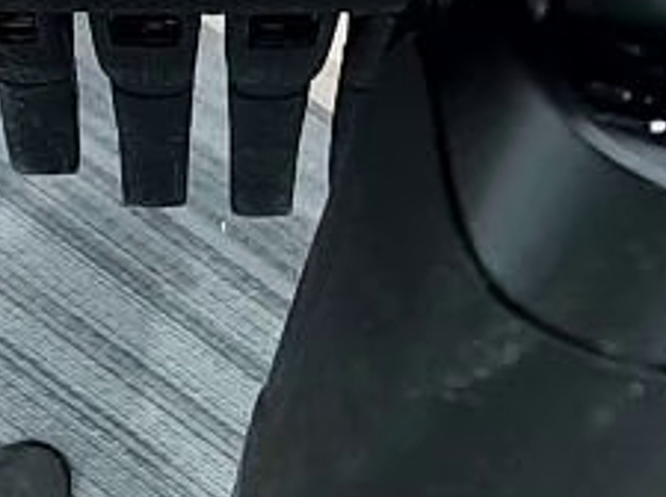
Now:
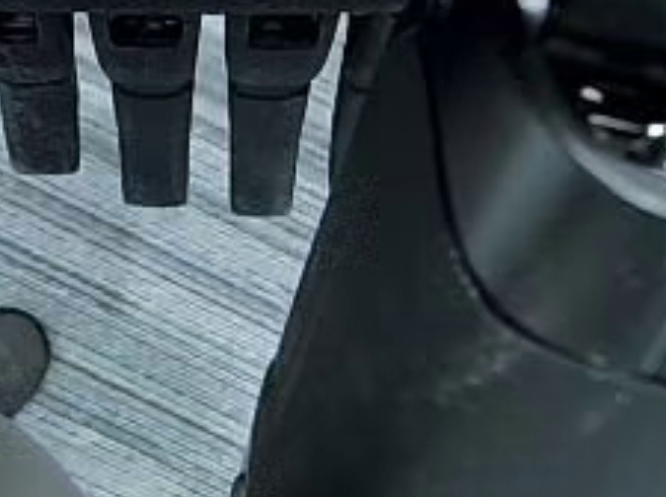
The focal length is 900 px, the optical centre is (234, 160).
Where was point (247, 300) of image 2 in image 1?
hidden
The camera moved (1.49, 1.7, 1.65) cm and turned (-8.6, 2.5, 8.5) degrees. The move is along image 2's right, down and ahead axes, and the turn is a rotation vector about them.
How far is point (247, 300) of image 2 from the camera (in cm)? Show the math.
In image 1: hidden, so can't triangulate
Depth by eye: about 59.4 cm
